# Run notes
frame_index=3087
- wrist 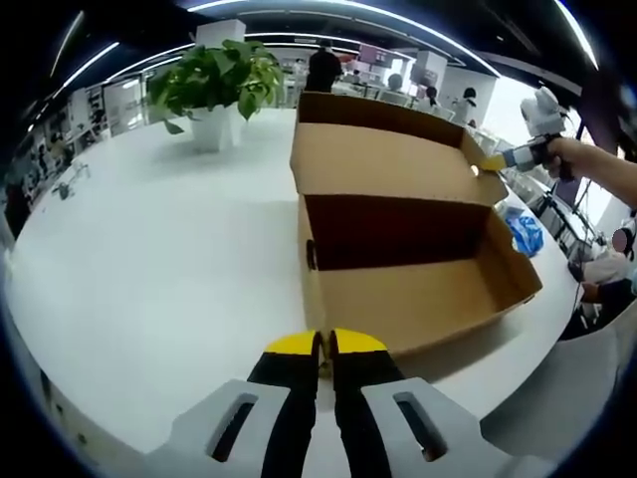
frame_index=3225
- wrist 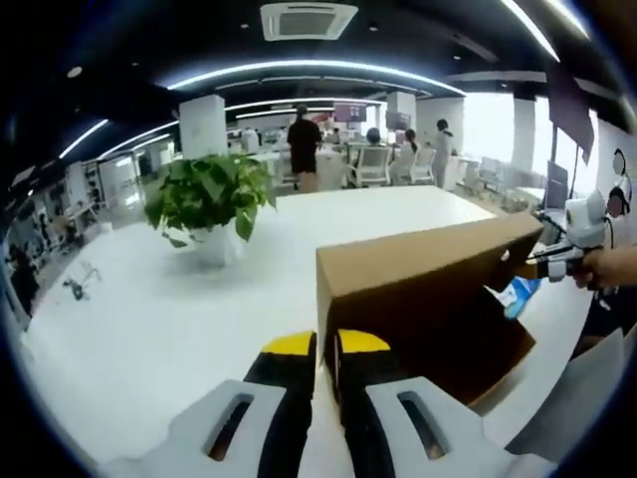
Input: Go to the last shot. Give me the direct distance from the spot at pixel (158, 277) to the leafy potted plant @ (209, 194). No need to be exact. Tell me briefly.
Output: Roughly 34 cm.
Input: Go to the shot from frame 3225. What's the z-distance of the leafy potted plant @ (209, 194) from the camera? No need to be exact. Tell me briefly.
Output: About 39 cm.
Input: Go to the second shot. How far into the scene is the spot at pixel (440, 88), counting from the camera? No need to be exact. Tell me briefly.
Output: Maybe 404 cm.
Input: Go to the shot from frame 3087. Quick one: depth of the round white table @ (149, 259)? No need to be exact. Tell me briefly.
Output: The camera is 22 cm from the round white table @ (149, 259).
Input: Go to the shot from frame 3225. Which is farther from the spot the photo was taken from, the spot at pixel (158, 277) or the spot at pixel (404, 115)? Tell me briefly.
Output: the spot at pixel (404, 115)
